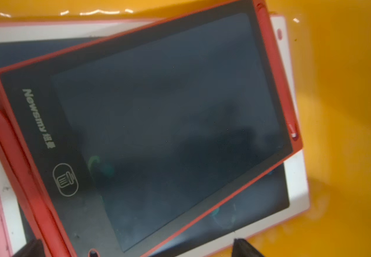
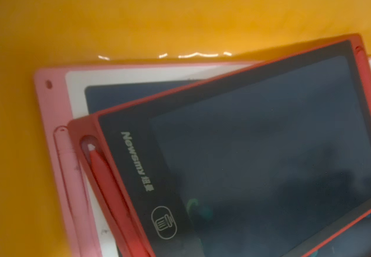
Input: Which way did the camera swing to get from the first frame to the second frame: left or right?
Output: left
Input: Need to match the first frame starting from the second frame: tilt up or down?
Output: down
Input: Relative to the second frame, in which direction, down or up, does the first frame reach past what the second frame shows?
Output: down
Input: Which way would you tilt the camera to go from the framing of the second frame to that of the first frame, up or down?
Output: down
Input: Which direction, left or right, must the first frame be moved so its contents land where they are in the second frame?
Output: right
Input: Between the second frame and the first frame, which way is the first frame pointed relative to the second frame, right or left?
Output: right
